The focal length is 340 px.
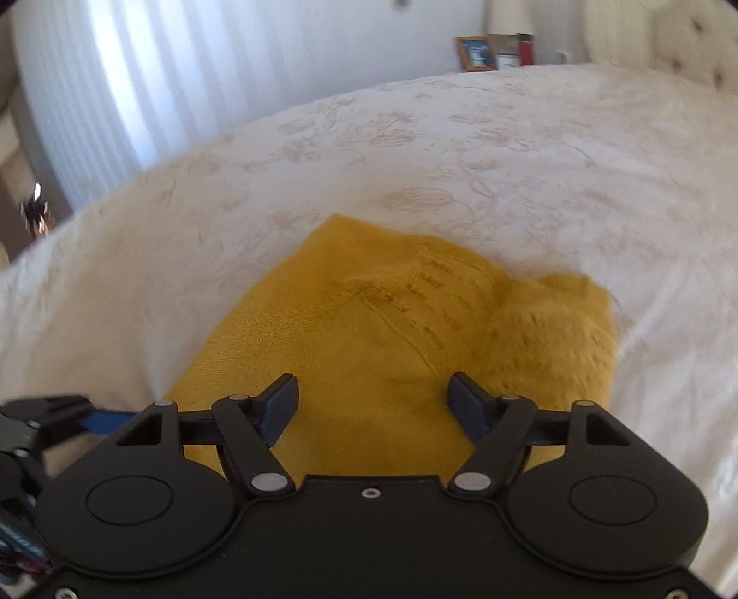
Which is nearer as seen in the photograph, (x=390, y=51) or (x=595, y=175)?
(x=595, y=175)

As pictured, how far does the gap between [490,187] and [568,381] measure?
0.22 metres

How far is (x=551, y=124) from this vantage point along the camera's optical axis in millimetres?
400

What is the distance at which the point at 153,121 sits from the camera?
0.94m

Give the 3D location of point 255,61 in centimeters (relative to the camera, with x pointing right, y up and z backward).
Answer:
(-42.8, 88.2, -97.2)

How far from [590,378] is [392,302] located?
0.361ft

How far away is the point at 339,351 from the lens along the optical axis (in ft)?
0.57

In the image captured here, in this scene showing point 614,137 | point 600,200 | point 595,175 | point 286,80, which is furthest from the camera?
point 286,80

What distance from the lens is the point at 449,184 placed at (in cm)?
31.0

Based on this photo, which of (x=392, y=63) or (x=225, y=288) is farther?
(x=392, y=63)

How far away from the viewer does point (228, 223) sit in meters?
0.34

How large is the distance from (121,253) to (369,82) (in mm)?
1218

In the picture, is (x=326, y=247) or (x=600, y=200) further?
(x=600, y=200)

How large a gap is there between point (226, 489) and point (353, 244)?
0.18m

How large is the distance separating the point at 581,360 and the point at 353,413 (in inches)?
4.29

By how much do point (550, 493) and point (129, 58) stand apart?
4.769 feet

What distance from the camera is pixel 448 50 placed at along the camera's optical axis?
1.21 metres

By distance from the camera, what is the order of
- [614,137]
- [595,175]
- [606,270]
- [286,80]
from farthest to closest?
[286,80]
[614,137]
[595,175]
[606,270]

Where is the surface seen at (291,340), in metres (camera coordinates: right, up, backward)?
(-0.043, -0.020, -0.180)

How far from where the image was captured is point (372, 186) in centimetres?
33.0

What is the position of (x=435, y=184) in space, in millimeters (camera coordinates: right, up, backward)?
(60, 113, -311)

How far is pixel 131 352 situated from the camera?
23.2 cm

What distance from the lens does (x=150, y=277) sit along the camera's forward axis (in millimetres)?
306
